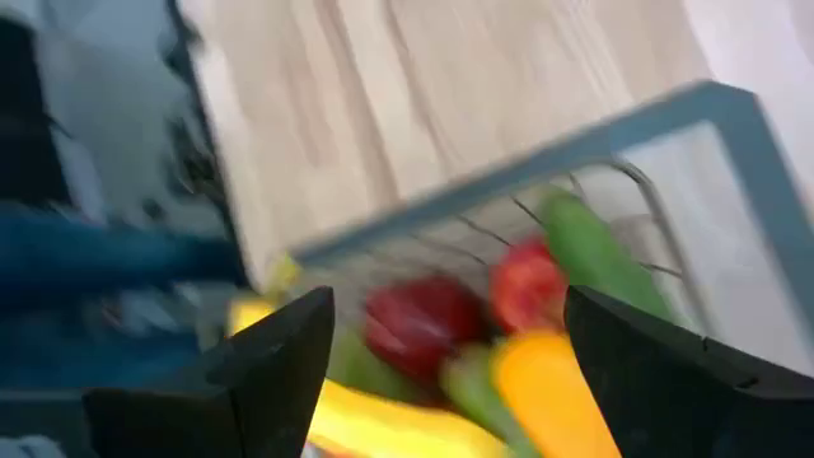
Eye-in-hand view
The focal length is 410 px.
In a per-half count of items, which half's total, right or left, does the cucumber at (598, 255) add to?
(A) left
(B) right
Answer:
B
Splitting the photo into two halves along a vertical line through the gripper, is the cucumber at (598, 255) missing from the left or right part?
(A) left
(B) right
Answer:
A
